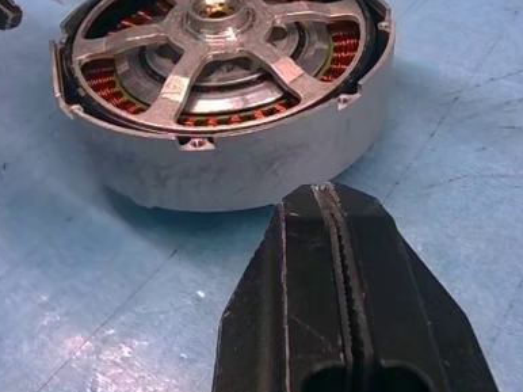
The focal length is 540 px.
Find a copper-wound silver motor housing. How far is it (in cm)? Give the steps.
Position in the image: (221, 80)
Endpoints: (56, 89), (390, 76)
Span in pixels = sqrt((390 - 56)**2 + (89 - 76)**2) = 334 px
Physical span ~ 8.5 cm
Distance from the camera = focal length * physical span / span in pixels = 540 * 8.5 / 334 = 13.7 cm
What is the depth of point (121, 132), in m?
0.118
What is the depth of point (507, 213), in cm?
13.6
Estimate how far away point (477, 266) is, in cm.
12.6
